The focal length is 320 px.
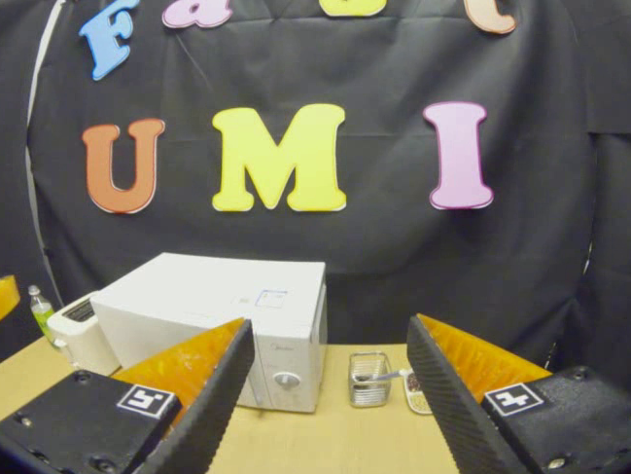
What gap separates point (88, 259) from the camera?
873 millimetres

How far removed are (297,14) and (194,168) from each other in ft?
1.894

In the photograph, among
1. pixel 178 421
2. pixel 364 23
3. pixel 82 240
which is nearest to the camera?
pixel 178 421

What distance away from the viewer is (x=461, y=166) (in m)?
0.719

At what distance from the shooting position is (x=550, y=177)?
675 millimetres

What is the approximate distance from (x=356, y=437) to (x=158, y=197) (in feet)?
2.641

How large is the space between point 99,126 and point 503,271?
1.315 meters

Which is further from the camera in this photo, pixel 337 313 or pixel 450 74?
pixel 337 313

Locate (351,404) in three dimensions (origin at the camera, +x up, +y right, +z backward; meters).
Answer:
(-0.377, 0.068, -0.529)

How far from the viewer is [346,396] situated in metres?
0.562

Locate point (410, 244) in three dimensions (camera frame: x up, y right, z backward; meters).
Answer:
(-0.027, 0.249, -0.790)

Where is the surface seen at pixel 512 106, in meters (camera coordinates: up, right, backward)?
(0.373, 0.527, -0.631)

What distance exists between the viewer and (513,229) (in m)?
0.741

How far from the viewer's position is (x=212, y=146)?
75.9cm

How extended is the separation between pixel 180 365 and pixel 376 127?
0.755 meters

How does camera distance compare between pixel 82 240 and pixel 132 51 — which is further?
pixel 82 240

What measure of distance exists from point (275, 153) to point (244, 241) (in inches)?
11.02

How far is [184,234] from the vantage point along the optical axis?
81.3 cm

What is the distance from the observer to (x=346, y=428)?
46.9 centimetres

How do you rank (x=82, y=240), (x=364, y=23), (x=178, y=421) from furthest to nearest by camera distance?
(x=82, y=240) → (x=364, y=23) → (x=178, y=421)

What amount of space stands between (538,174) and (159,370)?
36.30 inches

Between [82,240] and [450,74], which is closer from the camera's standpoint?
[450,74]

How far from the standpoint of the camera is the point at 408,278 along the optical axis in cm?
82.6
